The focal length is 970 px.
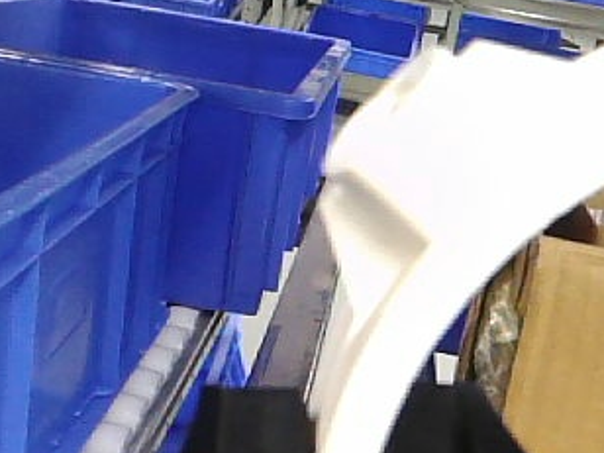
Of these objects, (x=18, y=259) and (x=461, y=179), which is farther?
(x=18, y=259)

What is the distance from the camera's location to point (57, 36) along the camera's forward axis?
960 mm

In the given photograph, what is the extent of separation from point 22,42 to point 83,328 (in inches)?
20.39

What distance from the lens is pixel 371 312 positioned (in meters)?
0.100

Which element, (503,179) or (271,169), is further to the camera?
(271,169)

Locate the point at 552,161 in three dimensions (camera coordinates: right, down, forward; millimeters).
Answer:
(24, -6, 93)

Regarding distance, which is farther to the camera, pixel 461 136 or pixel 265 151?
pixel 265 151

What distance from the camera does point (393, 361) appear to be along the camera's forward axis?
0.321 feet

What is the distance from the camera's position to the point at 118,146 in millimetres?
466

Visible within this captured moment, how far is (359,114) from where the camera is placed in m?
0.117

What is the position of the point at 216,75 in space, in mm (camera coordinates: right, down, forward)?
(-85, -150, 962)

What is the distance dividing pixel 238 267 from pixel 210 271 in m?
0.020

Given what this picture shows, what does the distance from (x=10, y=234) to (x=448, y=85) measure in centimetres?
28.2

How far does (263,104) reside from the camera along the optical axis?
65.7cm

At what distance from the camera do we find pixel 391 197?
101mm

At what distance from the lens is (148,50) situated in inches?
38.05

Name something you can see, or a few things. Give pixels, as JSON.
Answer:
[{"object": "similar white band", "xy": [534, 126]}]
